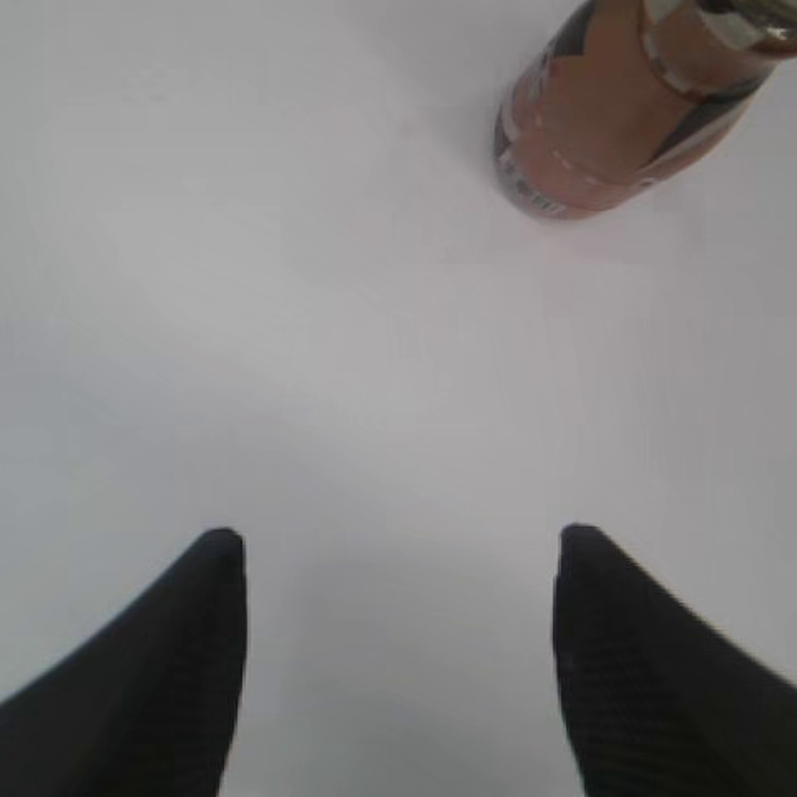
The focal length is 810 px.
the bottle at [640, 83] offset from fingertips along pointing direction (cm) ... 11.7
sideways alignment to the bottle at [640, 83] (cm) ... 6.0 to the right
